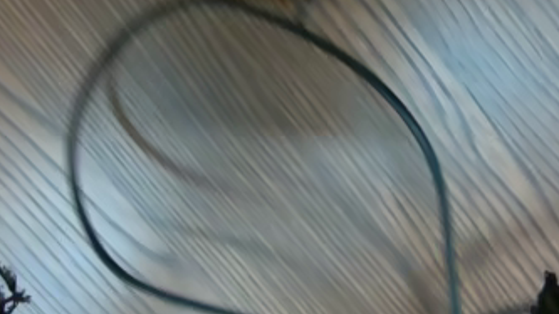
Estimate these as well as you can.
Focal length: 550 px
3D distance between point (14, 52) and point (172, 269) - 133mm.
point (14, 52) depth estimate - 258mm.
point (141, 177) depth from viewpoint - 272mm.
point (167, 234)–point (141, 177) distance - 32mm.
